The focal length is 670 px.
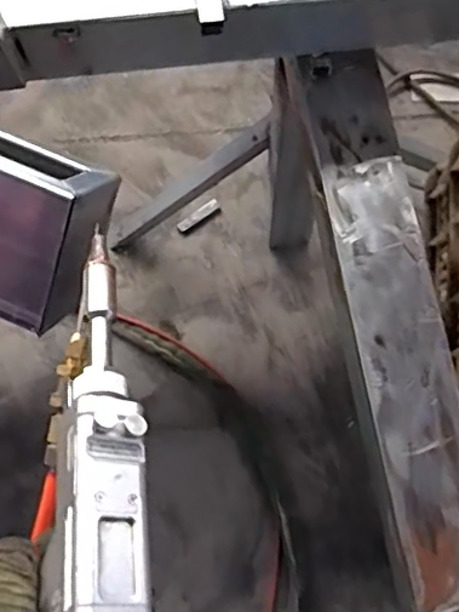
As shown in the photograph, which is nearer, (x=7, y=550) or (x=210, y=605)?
(x=7, y=550)

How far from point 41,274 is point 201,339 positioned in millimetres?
829

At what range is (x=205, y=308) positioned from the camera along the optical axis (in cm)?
126.8

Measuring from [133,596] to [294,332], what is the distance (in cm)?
99.8

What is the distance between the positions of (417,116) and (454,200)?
0.584 metres

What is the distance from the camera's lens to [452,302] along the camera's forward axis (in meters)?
0.786

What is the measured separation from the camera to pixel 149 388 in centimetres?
123.2

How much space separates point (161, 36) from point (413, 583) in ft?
1.674

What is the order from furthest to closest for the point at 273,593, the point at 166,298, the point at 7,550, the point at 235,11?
1. the point at 166,298
2. the point at 273,593
3. the point at 235,11
4. the point at 7,550

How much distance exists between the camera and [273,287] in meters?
1.275

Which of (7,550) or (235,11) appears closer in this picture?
(7,550)

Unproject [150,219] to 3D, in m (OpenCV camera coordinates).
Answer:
(-0.141, -0.153, 1.200)

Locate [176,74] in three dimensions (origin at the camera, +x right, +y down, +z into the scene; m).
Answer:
(-0.107, -0.464, 1.355)

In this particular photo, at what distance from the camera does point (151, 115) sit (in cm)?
133.7

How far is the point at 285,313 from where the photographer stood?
4.141ft

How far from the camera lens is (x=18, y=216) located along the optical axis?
418mm

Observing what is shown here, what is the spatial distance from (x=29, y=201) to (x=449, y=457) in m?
0.403

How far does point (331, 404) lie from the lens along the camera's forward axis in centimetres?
121.0

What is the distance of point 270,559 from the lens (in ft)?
3.754

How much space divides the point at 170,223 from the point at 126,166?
15.4 cm

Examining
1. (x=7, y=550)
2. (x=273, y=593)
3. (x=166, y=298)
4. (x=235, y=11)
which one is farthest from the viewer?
(x=166, y=298)

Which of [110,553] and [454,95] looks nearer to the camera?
[110,553]

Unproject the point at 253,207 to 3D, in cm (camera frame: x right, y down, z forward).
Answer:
(4.6, -18.9, 130.2)
